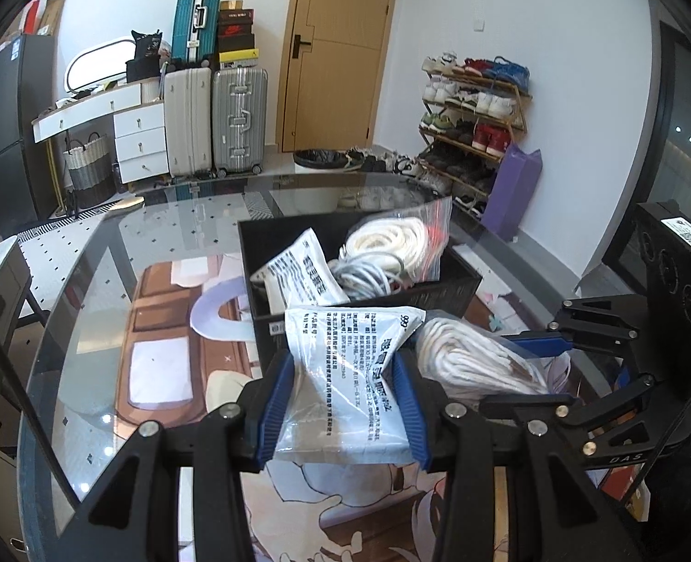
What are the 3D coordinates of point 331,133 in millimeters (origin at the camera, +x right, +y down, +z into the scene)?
(-123, -1319, 2298)

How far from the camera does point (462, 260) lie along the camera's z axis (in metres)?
0.227

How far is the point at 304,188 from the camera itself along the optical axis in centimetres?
52.4

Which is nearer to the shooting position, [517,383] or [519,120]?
[517,383]

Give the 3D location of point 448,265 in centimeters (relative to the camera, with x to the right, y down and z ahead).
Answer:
(9.1, -1.4, 24.0)

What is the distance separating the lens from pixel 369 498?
5.42 inches

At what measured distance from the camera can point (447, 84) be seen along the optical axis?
1.310 m

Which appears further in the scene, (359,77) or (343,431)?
(359,77)

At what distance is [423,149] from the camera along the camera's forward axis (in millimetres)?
2005

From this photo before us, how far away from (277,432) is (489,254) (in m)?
0.419

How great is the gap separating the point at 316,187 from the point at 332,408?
49.6 cm

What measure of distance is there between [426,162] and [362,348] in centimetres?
183.3

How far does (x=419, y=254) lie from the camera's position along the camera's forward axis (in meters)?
0.219

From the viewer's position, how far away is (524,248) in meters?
1.372

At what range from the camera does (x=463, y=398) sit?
133 millimetres

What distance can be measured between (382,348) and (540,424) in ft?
0.242

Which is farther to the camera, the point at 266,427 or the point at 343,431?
the point at 343,431
